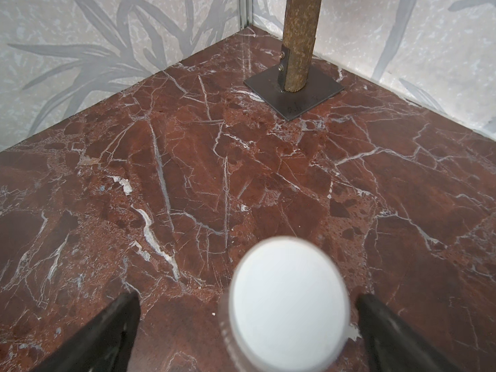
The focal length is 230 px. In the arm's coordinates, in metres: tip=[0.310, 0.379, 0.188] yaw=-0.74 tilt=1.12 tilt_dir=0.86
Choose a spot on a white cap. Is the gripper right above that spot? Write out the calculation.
White cap: pixel (289, 305)
Spot straight below the gripper: (246, 302)
Gap right in the picture ~ 0.015 m
Gap up in the picture ~ -0.005 m
Picture right, in the arm's axes = (cos(yaw), sin(yaw)) = (cos(-0.74), sin(-0.74)) = (0.738, -0.674)
Picture up, in the arm's axes = (-sin(yaw), cos(yaw)) = (0.674, 0.738)
Move = gap right * picture right + gap up * picture up = 0.015 * (0.738, -0.674) + (-0.005) * (0.674, 0.738) = (0.008, -0.014) m
Target = tip + move = (0.310, 0.379) + (0.008, -0.014) = (0.318, 0.365) m
Length of the move = sqrt(0.008**2 + (-0.014)**2) = 0.016 m
Lined up (within 0.02 m)? 0.016 < 0.02, so yes
